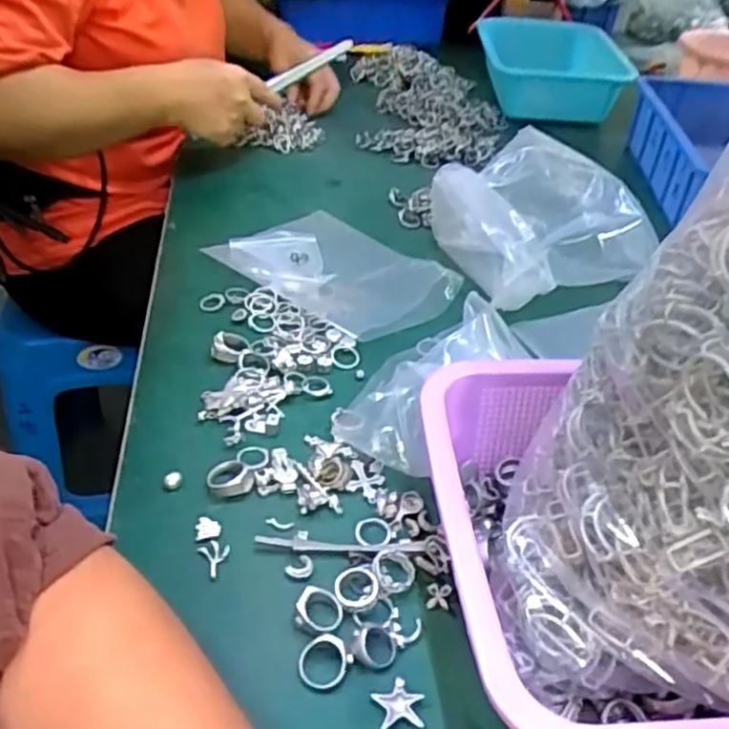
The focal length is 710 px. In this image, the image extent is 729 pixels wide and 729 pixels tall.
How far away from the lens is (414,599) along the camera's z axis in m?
0.38

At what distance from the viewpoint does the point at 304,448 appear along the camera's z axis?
45.8 cm

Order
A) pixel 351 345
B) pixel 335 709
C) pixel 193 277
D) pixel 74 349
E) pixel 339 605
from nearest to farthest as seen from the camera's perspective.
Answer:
pixel 335 709 < pixel 339 605 < pixel 351 345 < pixel 193 277 < pixel 74 349

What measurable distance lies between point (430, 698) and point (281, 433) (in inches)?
7.59

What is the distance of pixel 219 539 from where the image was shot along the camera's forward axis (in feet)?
1.30

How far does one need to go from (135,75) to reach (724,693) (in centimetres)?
66.3

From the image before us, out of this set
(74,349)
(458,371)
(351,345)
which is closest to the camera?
(458,371)

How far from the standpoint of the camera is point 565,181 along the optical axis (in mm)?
662

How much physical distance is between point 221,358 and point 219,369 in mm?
11

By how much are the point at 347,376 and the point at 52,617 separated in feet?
0.92

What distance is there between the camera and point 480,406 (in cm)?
42.0

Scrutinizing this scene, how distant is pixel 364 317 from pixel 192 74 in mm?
319

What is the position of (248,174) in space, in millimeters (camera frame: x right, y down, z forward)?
(-126, -207, 768)

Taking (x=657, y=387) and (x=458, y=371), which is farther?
(x=458, y=371)

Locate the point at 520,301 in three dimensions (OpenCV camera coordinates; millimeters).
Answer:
(127, -52, 576)

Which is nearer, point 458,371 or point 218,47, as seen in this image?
point 458,371

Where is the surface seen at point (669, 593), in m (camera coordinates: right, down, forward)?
(0.114, 0.086, 0.264)

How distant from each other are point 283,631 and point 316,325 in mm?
252

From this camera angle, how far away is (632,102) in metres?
0.91

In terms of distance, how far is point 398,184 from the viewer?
2.526 feet

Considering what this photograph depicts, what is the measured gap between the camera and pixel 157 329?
546mm

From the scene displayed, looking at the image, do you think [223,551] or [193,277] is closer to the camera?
[223,551]

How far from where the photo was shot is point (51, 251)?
2.622ft
